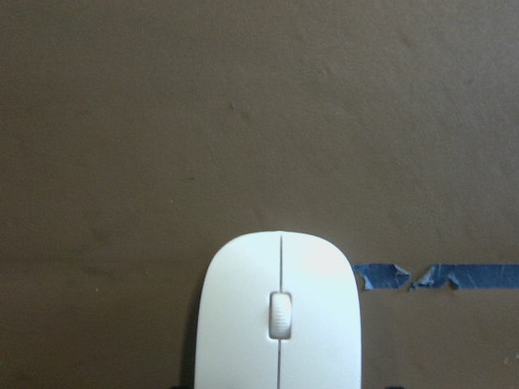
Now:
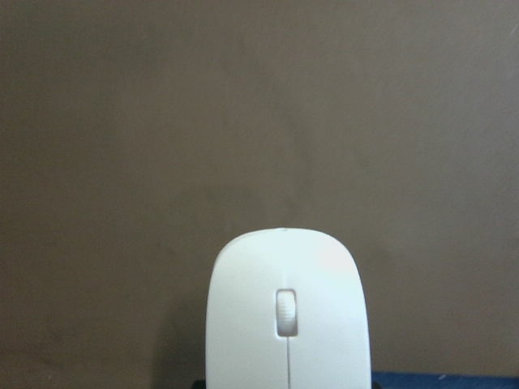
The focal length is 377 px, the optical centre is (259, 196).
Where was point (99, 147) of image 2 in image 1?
out of view
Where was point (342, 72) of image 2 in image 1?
out of view
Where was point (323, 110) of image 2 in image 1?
out of view
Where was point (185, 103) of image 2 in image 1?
out of view
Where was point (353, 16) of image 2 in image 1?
out of view
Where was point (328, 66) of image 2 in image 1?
out of view
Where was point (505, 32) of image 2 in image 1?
out of view
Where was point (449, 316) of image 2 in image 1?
out of view
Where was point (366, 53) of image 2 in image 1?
out of view
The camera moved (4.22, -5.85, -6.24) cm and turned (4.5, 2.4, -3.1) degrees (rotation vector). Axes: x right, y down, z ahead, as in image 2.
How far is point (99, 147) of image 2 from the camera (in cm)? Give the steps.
In image 1: out of view, so can't triangulate
Depth ≈ 21.4 cm
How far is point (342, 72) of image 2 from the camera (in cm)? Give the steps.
In image 1: out of view, so can't triangulate
Depth ≈ 22.1 cm
